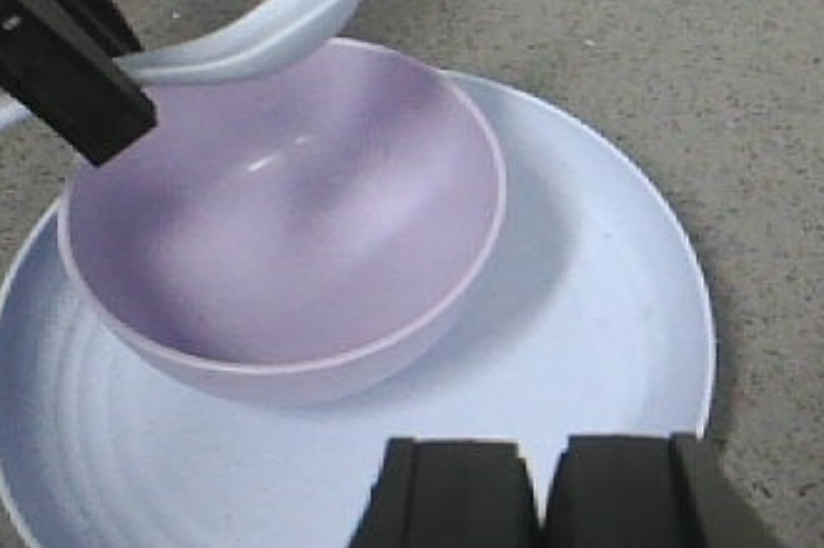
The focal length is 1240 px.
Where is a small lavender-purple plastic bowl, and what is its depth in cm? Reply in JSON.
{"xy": [294, 236], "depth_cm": 42.3}
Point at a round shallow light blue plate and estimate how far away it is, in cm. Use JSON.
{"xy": [194, 514], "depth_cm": 36.3}
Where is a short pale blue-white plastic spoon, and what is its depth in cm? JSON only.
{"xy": [304, 13], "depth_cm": 35.5}
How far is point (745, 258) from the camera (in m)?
0.45
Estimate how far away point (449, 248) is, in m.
0.41
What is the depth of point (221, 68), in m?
0.35
